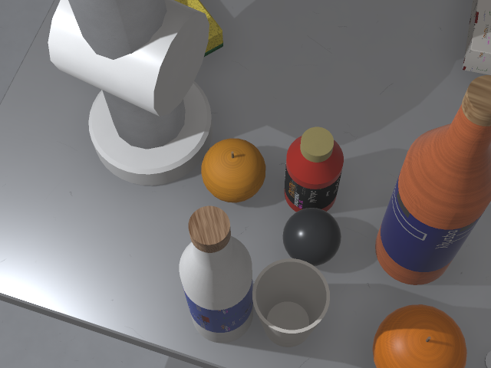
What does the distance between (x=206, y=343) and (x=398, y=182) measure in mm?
247

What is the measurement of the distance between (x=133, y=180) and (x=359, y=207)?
0.234 m

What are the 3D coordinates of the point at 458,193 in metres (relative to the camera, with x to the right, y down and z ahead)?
(0.162, 0.007, 0.622)

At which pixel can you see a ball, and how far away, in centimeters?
(311, 236), 76.9 centimeters

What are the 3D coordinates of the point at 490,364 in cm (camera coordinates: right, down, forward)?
(23.0, 17.0, 76.8)

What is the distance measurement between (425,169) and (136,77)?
24.6 centimetres

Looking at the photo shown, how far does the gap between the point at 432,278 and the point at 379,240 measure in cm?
6.4

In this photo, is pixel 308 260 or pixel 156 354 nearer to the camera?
pixel 308 260

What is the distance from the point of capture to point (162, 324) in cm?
79.2

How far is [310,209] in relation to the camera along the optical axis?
78.8 centimetres

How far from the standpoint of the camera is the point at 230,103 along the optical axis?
0.893m

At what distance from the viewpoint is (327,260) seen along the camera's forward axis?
2.582 ft

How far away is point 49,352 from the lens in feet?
5.536

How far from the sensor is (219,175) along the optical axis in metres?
0.798

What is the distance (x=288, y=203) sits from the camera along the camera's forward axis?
84.1 cm

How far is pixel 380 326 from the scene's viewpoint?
0.739 meters

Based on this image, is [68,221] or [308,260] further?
[68,221]

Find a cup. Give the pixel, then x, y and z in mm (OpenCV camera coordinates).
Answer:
(290, 300), at (44, 113, 794)

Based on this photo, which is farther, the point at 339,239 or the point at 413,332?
the point at 339,239
